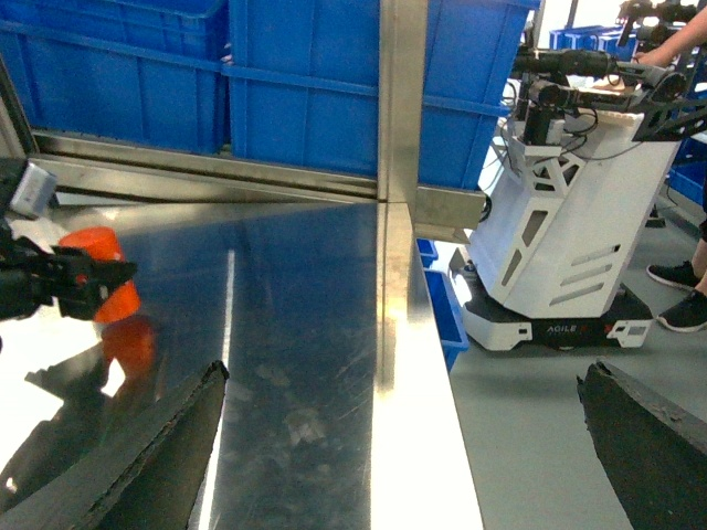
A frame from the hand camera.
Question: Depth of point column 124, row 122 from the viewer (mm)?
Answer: Roughly 815 mm.

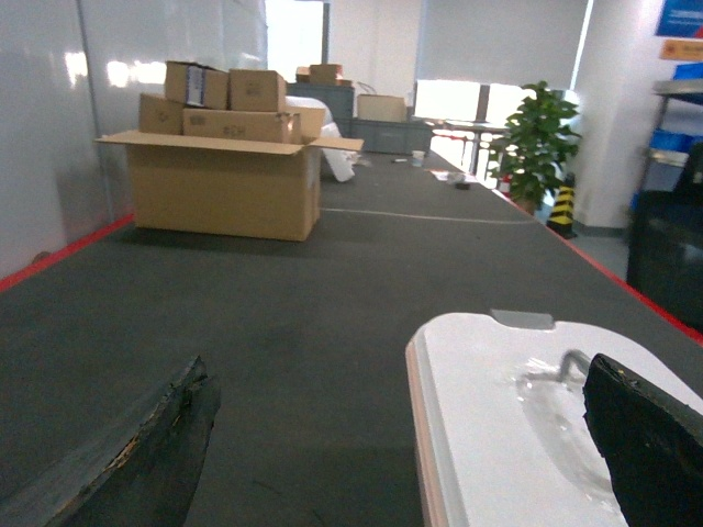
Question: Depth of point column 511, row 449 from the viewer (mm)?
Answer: Roughly 297 mm.

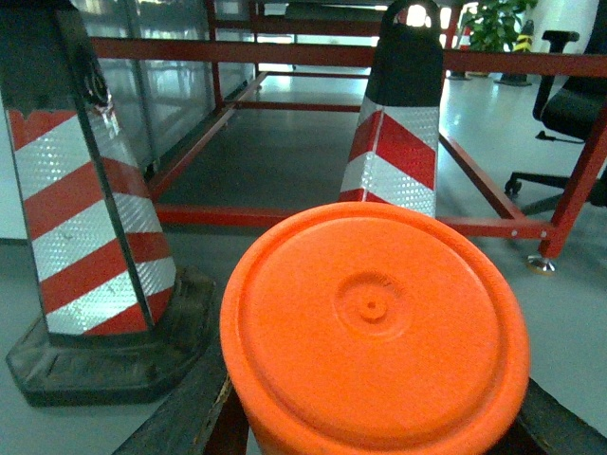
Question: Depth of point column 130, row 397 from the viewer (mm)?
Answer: Roughly 686 mm.

